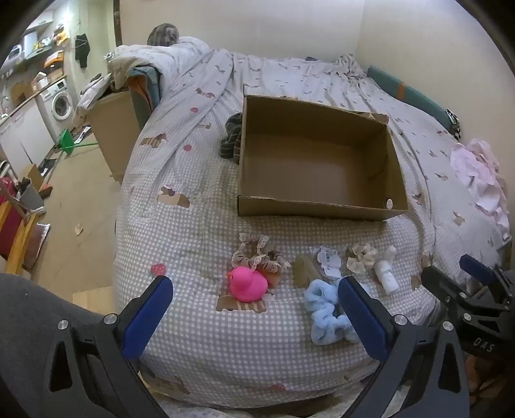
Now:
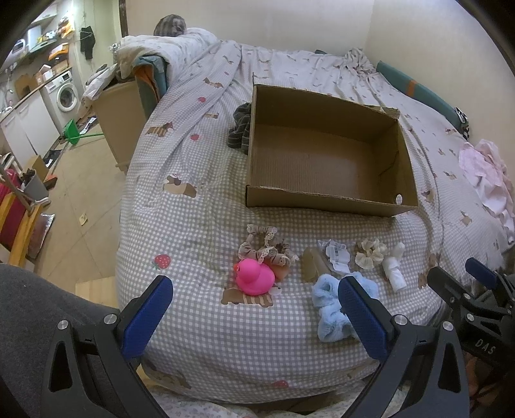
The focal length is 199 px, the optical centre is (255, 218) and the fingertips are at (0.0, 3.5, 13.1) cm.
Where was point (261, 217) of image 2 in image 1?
[253, 226]
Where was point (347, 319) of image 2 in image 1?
[342, 321]
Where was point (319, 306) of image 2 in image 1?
[312, 310]
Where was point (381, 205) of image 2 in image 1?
[372, 210]
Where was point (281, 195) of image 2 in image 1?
[271, 204]
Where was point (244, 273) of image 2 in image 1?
[238, 281]
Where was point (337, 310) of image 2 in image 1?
[329, 313]
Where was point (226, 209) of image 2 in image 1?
[218, 218]
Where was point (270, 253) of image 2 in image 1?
[262, 261]
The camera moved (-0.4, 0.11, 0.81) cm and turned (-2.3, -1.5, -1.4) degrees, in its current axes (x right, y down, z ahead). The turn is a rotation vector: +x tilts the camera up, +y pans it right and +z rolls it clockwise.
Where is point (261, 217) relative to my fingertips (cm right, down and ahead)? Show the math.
Match in image 1: (253, 226)
Lens distortion: small
With the camera's turn undone = (253, 226) rotated by (2.3, 1.5, 1.4) degrees = (258, 218)
Shift in x = 258 - 261 = -3 px, too small to triangulate
Estimated depth ≈ 29.3 cm
Right of the camera = (x - centre x) × depth / focal length = (261 - 255) × 29.3 / 199 = 0.9 cm
Down from the camera = (y - centre y) × depth / focal length = (217 - 218) × 29.3 / 199 = -0.1 cm
From the fingertips = (right, down, depth) - fingertips = (0.9, -0.1, 29.3) - (0.0, 3.5, 13.1) = (0.9, -3.6, 16.2) cm
Is that point where the fingertips would close? no
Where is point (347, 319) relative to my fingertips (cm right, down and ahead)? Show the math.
Match in image 1: (342, 321)
Lens distortion: too large to triangulate
Estimated depth ≈ 18.3 cm
Right of the camera ≈ 10.2 cm
Down from the camera ≈ 11.2 cm
From the fingertips = (right, down, depth) - fingertips = (10.2, 11.2, 18.3) - (0.0, 3.5, 13.1) = (10.2, 7.7, 5.2) cm
Is that point where the fingertips would close? no
